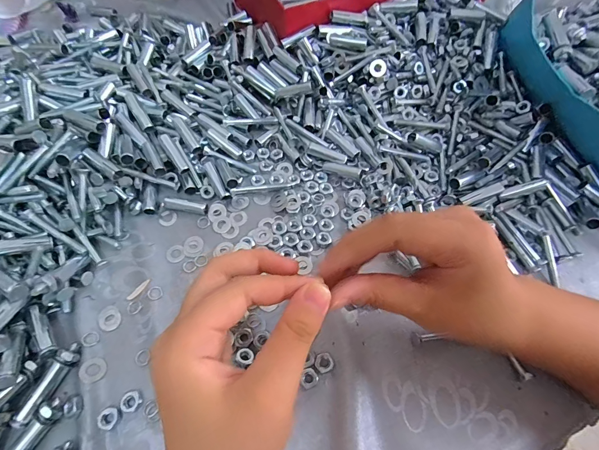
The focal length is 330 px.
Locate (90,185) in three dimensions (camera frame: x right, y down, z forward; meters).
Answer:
(-0.180, -0.034, 0.283)

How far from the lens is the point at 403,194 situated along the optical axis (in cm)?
31.2

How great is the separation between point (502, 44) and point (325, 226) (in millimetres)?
292

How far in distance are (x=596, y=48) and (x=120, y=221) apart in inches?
17.97

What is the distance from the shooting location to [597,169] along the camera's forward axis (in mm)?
307

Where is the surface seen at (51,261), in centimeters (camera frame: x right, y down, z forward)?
(-19.9, 2.9, 26.3)

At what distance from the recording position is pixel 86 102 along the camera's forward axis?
1.004 feet

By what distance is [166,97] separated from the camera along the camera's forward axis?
341mm

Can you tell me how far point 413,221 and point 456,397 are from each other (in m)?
0.159

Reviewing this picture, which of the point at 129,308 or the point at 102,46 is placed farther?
the point at 102,46

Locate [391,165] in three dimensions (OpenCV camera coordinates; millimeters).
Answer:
(90, -58, 321)

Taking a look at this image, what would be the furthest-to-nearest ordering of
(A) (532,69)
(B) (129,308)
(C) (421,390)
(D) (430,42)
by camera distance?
(D) (430,42), (A) (532,69), (B) (129,308), (C) (421,390)

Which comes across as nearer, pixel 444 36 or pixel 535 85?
pixel 535 85

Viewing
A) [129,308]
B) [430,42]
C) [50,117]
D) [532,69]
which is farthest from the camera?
[430,42]

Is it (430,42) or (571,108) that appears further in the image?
(430,42)

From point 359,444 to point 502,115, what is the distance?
337 mm

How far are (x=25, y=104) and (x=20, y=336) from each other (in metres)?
0.201

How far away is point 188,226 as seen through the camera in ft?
0.980

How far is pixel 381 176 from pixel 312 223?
3.40 inches

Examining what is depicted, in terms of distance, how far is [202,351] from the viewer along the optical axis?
0.471 feet

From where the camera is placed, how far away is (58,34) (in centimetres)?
37.7

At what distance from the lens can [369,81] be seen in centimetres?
34.7

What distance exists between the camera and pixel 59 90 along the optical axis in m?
0.317
